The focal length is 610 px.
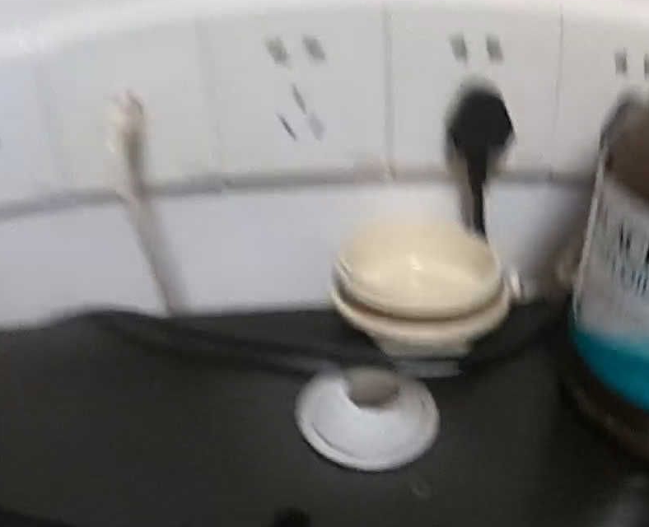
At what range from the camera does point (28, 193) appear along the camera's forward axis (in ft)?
0.972

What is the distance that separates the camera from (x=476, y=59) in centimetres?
26.4

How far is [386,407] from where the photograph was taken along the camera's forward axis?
0.241 meters

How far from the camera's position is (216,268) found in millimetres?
317

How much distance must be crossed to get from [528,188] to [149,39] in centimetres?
19.3

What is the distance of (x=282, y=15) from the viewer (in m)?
0.257

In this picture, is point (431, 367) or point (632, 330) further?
point (431, 367)

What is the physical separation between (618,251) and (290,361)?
0.149 m

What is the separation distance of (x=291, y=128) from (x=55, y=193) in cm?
12.6

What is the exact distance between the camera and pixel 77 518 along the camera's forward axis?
0.199 meters

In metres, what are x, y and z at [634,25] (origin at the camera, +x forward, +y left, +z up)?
(0.250, -0.145, 0.121)

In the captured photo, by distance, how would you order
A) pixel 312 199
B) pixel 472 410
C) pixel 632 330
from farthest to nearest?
pixel 312 199 > pixel 472 410 > pixel 632 330

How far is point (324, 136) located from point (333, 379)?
0.112 meters

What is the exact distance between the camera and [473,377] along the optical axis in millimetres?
256

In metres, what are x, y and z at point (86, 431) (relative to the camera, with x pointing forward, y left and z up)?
(0.239, 0.101, -0.068)

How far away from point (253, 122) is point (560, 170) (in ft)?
0.488

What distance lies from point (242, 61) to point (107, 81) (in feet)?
0.212

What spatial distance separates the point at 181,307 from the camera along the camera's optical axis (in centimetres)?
32.5

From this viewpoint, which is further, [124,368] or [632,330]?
[124,368]

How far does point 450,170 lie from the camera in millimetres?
290

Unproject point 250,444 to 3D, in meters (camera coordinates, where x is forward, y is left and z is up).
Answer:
(0.230, 0.029, -0.070)

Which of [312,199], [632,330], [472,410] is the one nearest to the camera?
[632,330]

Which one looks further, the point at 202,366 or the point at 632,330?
the point at 202,366
